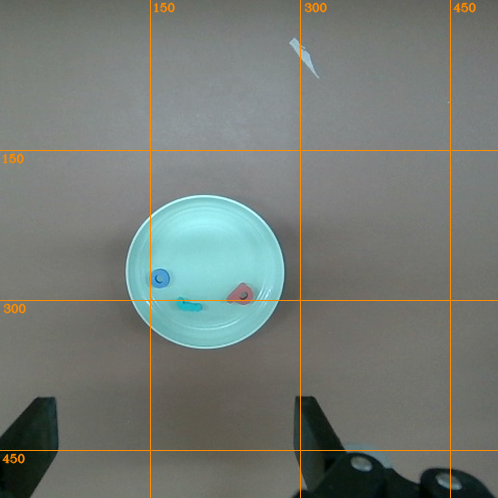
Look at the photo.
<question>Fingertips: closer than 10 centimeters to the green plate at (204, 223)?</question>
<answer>no</answer>
